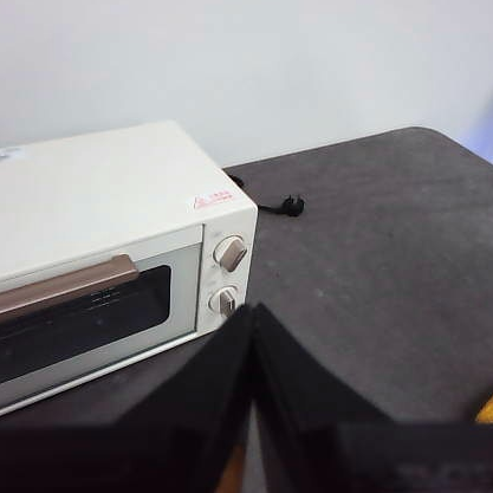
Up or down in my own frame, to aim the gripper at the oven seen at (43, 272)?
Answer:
Go down.
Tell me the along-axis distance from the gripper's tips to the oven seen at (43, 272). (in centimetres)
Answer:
29.5 cm from the fingertips.
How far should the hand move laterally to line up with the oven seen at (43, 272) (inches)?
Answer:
7.0 in left, more or less.
